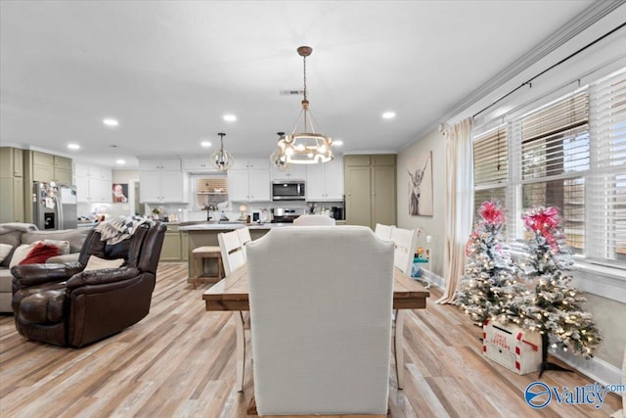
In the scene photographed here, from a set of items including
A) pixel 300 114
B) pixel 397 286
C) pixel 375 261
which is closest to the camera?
pixel 375 261

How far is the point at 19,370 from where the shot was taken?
6.90ft

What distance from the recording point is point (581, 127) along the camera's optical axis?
2152 millimetres

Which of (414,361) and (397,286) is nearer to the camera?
(397,286)

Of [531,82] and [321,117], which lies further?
[321,117]

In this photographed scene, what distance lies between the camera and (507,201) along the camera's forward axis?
2.94 m

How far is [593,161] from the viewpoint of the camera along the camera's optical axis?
2023 mm

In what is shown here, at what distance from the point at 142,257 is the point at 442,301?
3.33 meters

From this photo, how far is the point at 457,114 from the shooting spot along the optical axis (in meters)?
3.63

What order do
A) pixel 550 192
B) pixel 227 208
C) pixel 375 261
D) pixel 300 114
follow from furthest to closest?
pixel 227 208 > pixel 300 114 > pixel 550 192 > pixel 375 261

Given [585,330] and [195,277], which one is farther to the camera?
[195,277]

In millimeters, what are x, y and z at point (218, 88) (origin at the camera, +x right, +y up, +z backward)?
(-964, 1229, -3047)

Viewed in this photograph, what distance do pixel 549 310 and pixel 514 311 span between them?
0.22m

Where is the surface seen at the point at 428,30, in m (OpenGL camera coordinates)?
(0.81, 1.24, -2.09)

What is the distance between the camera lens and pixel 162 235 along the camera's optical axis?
9.87 feet

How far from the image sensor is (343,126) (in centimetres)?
455

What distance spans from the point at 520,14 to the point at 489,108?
1.28 metres

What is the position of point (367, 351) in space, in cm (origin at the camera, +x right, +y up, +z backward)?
(19, -51, -106)

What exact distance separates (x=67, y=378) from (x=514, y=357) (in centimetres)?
304

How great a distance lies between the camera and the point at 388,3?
1800 millimetres

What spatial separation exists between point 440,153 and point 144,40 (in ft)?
12.2

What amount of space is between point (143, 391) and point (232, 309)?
1036 millimetres

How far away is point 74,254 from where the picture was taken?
3.47 metres
